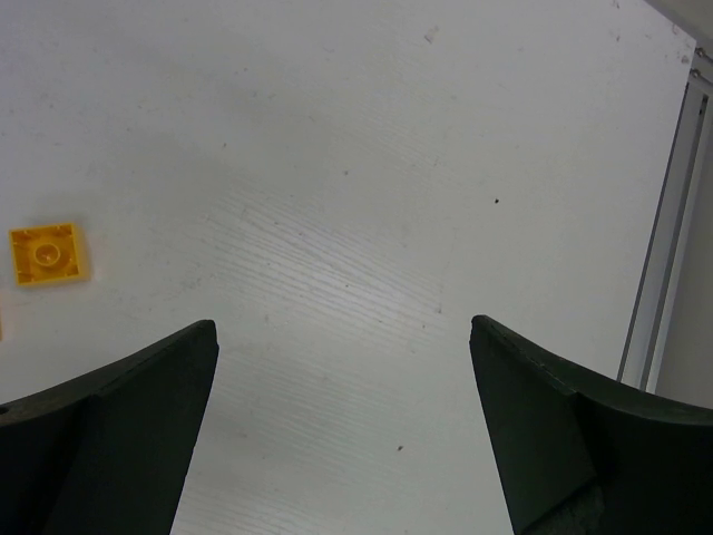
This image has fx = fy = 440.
* **the surface at (94, 136) distance from viewpoint (centimeters):** 28
* **farther target (the surface at (311, 178), the surface at (84, 515)):** surface at (311, 178)
* **nearer to lens (the surface at (65, 266) / the surface at (400, 77)):** surface at (65, 266)
* **camera-to-surface at (426, 514) distance (centimeters):** 31
* **the surface at (265, 158) observed depth (centimeters):** 31
